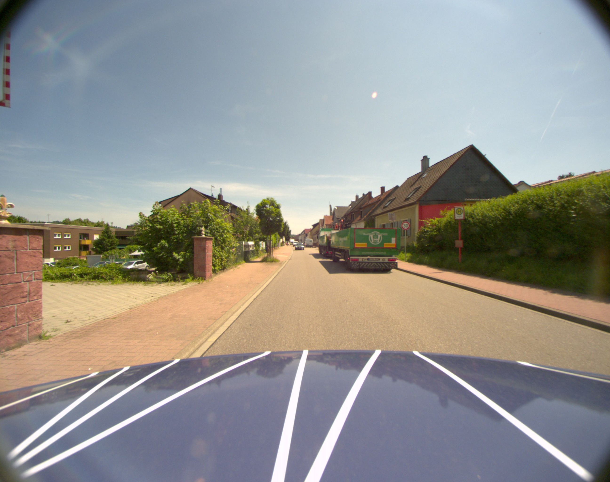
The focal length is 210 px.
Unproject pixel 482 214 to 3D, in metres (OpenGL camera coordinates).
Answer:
(7.85, 1.29, -9.55)

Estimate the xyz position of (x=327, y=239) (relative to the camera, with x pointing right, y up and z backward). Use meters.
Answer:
(1.98, 0.32, -19.58)

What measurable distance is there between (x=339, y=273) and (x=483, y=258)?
642 centimetres

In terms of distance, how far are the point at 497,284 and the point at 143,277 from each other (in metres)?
13.4

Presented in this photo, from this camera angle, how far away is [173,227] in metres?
8.81

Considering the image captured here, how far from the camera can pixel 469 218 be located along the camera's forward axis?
1034cm

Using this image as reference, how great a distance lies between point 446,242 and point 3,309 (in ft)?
50.5

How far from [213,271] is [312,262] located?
9.16m

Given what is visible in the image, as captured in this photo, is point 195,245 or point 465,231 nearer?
point 195,245

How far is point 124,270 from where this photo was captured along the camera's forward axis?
9.58 meters

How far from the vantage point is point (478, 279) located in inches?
327

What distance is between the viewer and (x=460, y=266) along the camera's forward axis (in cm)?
991

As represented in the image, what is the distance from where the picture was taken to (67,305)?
5706 mm

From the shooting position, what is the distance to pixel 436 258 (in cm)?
1208

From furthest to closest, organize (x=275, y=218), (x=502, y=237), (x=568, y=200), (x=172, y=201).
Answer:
(x=172, y=201) → (x=275, y=218) → (x=502, y=237) → (x=568, y=200)

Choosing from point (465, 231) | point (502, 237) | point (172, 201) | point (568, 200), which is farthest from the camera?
point (172, 201)

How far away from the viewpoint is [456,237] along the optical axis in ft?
36.1

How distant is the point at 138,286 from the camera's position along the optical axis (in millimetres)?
8238

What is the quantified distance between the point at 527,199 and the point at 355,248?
6.36 m

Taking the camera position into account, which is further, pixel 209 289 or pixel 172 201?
pixel 172 201

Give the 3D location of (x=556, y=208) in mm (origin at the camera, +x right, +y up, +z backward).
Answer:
(7904, 1115, -6771)

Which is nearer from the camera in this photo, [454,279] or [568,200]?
[568,200]

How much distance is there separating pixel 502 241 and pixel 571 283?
290cm
